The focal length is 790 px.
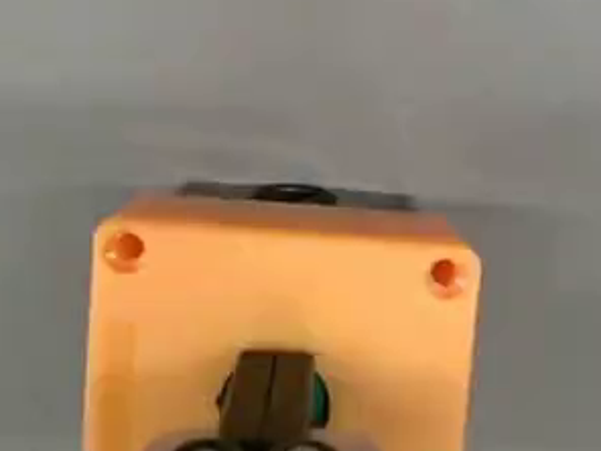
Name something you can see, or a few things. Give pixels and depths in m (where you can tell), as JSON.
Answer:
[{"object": "orange button box", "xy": [285, 321], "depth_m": 0.169}, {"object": "green button", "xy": [317, 399]}]

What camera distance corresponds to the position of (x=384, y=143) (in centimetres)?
22.2

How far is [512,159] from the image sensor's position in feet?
0.729

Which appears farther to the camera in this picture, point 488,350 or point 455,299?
point 488,350

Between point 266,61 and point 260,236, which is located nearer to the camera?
point 260,236

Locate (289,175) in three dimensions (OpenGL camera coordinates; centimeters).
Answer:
(-0.3, 1.5, -22.5)

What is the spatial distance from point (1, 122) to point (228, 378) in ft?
0.363

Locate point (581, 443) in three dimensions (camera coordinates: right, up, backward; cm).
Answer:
(8.4, -6.4, -24.0)

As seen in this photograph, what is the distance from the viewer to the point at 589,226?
0.740 feet

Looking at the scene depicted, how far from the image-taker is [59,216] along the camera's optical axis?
23.0cm

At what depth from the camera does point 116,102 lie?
22.3cm

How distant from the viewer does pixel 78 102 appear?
0.732ft

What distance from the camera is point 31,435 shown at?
245 millimetres

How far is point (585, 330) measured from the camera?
0.762ft

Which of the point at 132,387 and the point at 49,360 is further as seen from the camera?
the point at 49,360

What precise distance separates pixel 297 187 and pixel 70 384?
0.296 ft

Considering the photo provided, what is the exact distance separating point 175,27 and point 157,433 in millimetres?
109

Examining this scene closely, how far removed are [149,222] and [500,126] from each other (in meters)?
0.107
